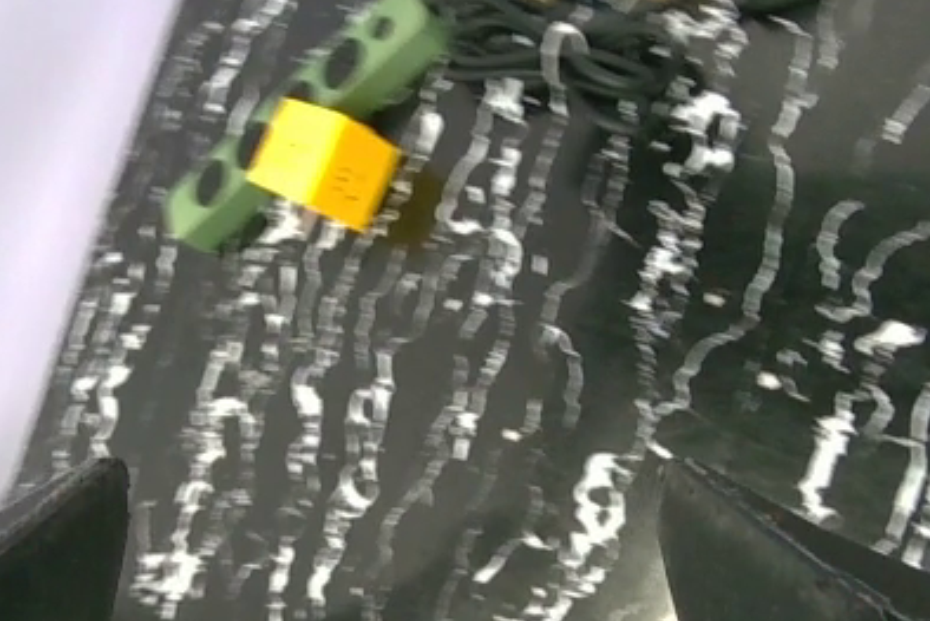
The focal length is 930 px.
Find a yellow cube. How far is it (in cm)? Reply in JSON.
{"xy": [322, 161], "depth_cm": 55.8}
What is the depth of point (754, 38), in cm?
46.3
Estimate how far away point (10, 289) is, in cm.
83.2
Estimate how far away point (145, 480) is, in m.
0.686
